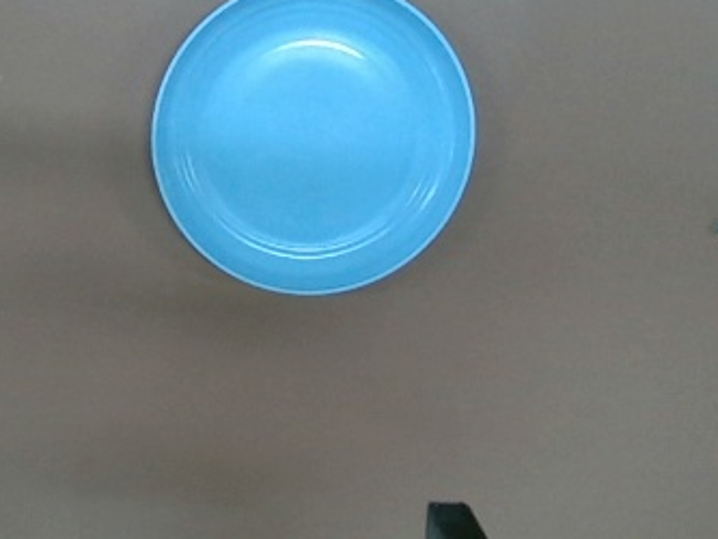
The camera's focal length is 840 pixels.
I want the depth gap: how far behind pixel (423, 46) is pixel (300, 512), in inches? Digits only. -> 4.6
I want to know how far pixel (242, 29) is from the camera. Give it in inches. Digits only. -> 19.2
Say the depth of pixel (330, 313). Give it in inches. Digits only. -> 22.6
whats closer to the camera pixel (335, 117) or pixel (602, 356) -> pixel (335, 117)
